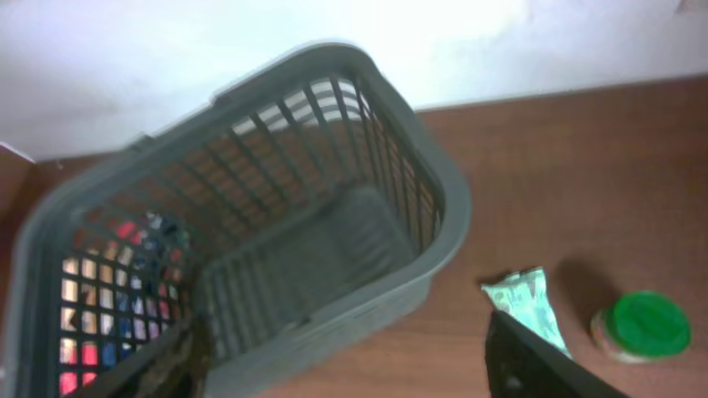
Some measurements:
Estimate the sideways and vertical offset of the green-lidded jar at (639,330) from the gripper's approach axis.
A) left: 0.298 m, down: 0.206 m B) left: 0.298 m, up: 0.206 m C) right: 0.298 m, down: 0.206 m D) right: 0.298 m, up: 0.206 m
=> C) right: 0.298 m, down: 0.206 m
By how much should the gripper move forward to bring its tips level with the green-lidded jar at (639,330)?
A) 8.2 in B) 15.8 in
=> A) 8.2 in
